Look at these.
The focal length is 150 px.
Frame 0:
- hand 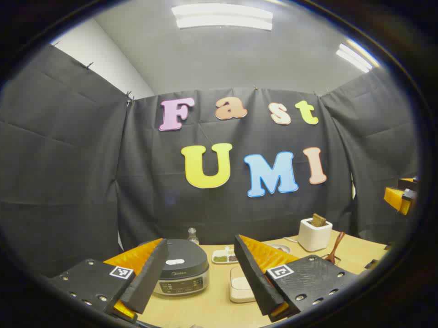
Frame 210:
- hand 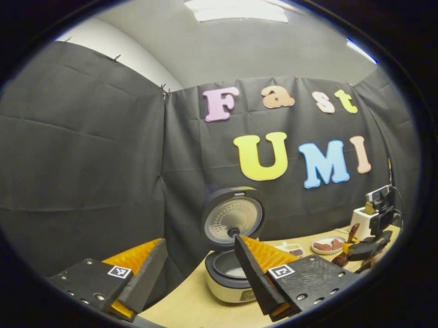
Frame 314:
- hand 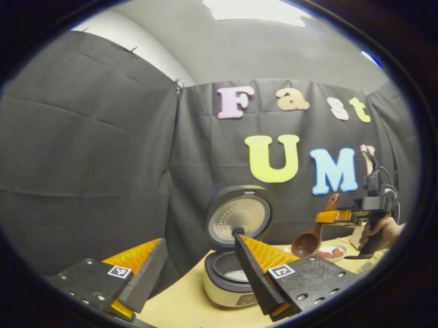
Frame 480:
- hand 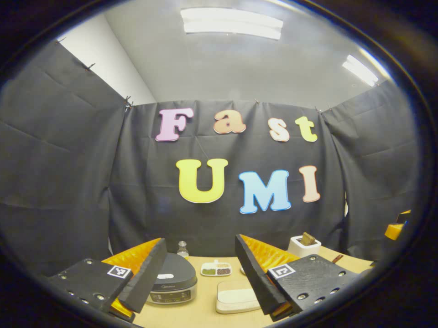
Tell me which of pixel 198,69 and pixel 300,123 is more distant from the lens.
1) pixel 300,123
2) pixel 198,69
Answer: 2
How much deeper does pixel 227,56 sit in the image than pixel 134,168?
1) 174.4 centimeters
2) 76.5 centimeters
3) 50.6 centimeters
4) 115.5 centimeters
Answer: 2
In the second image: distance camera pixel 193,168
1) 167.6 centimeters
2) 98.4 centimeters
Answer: 2
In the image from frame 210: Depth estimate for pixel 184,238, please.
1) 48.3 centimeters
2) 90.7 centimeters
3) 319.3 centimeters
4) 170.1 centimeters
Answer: 2
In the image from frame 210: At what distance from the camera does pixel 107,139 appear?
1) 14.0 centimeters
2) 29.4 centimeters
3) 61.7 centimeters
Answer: 3
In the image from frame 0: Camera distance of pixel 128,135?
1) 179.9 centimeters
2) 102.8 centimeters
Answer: 2
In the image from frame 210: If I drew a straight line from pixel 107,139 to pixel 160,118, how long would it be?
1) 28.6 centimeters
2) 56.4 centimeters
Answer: 2
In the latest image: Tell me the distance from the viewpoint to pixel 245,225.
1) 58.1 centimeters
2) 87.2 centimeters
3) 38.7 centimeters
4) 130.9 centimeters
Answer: 2
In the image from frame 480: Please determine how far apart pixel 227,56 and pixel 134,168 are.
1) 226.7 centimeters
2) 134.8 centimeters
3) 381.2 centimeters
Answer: 1
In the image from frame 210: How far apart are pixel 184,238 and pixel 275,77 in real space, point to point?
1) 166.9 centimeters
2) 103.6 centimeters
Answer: 1
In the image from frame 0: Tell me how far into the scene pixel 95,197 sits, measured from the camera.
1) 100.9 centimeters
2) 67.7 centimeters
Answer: 2
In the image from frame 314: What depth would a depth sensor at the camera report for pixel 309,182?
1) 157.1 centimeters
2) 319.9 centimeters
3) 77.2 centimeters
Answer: 3
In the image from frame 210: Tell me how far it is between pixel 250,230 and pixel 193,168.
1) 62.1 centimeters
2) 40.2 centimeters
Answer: 1
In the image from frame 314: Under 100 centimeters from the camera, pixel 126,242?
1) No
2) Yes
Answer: 2
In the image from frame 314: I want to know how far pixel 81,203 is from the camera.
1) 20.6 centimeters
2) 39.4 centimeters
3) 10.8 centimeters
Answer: 2
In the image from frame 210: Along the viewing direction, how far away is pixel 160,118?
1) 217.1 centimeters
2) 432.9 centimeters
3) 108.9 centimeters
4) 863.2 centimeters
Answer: 3
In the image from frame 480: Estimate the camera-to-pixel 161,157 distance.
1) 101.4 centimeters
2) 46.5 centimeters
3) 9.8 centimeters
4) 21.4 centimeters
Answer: 1
